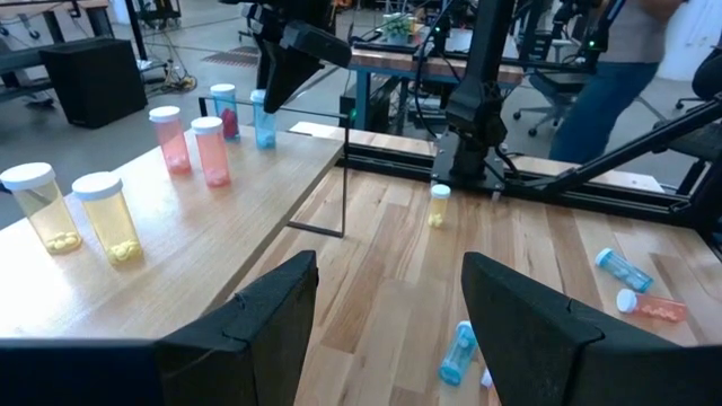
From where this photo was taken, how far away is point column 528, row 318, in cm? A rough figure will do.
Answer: 7 centimeters
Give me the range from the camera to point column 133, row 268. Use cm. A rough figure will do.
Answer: 25 centimeters
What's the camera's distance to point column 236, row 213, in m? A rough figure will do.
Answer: 0.31 meters
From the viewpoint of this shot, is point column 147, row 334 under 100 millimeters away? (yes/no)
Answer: no
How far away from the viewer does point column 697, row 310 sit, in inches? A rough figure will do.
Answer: 17 inches
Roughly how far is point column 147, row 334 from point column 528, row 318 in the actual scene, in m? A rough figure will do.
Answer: 0.21 meters
